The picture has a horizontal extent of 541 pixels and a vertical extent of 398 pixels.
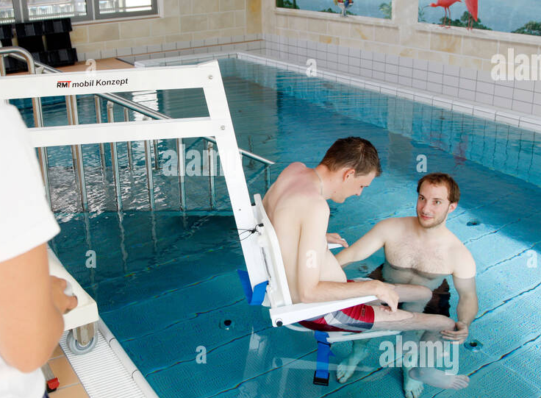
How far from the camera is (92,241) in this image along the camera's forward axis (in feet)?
13.6

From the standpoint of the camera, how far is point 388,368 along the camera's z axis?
2.93 meters

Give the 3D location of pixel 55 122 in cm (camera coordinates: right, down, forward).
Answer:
(-239, -85, 688)

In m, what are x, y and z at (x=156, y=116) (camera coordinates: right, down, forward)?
(-0.66, -0.47, 3.63)

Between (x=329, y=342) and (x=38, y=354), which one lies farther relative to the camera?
(x=329, y=342)

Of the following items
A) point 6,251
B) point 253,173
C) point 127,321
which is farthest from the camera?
point 253,173

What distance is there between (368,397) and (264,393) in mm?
435

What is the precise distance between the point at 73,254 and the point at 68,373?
156 centimetres

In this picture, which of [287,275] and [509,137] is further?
[509,137]

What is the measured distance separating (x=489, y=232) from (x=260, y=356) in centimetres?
212

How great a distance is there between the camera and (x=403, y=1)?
26.0ft

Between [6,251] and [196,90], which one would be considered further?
[196,90]

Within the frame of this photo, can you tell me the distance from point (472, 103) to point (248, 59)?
3970mm

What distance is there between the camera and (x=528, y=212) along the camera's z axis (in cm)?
470

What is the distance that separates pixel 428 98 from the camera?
7459mm

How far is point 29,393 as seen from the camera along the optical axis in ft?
2.35

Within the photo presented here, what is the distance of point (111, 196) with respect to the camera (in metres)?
4.74

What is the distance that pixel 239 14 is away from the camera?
10.7 metres

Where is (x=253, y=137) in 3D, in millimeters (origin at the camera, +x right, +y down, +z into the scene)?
(-179, -615, 6381)

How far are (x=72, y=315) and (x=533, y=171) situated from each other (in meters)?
4.21

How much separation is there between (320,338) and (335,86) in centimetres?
605

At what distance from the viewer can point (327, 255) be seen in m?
2.68

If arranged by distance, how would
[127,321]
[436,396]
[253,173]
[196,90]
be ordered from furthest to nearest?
[196,90], [253,173], [127,321], [436,396]
